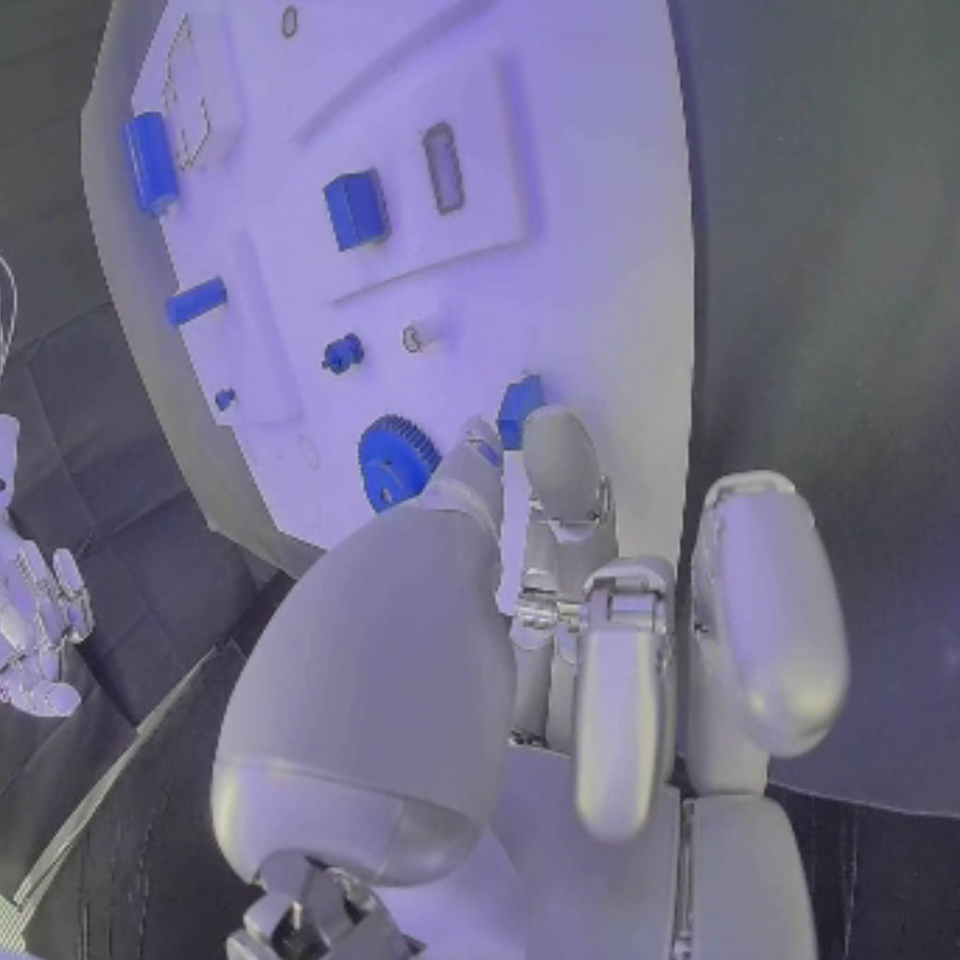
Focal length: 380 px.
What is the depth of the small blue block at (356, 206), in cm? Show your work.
Real span ~ 2.3 cm
Endpoints: (347, 174), (366, 241)
Span in pixels = sqrt((366 - 347)**2 + (241 - 174)**2) = 70 px
Depth = focal length * real span / span in pixels = 380 * 2.3 / 70 = 12.5 cm
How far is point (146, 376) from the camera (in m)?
0.456
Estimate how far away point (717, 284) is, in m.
0.095
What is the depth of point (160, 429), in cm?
83.4
